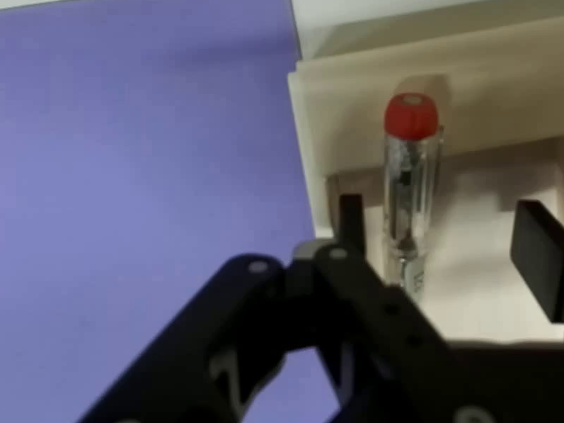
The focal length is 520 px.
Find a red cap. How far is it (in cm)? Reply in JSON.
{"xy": [412, 115], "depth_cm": 14.9}
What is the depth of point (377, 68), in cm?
15.1
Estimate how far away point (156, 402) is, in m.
0.079
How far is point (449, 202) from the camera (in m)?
0.192
